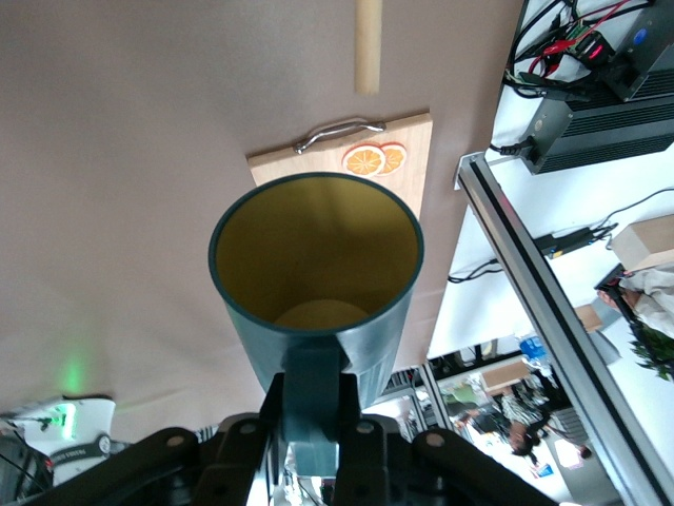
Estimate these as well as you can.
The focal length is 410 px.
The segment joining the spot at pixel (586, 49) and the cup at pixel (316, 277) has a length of 491 mm.
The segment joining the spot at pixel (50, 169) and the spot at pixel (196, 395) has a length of 982 mm.
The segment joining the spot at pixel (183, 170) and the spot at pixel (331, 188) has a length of 371 mm.
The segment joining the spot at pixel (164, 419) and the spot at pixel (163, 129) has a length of 1239 mm.
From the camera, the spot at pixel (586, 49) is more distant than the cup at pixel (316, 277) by 271 mm.
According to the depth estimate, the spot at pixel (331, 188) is 182 mm from the camera.
